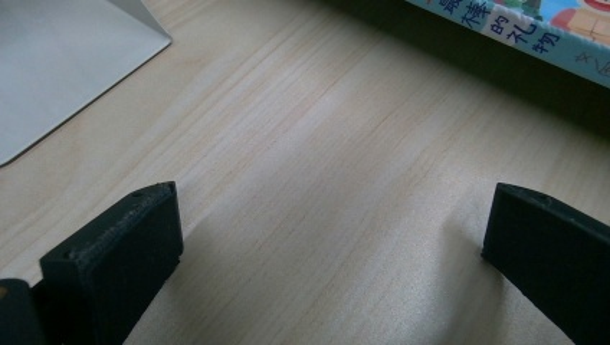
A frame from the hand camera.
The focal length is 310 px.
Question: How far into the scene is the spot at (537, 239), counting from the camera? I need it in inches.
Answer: around 2.7 inches

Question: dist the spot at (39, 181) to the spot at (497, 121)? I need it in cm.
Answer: around 16.5 centimeters

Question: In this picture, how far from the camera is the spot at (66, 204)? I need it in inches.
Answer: around 4.0 inches

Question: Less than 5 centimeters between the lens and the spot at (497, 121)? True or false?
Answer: false

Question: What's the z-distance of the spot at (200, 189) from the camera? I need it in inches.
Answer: around 4.1 inches

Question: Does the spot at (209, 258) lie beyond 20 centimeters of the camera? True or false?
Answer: false

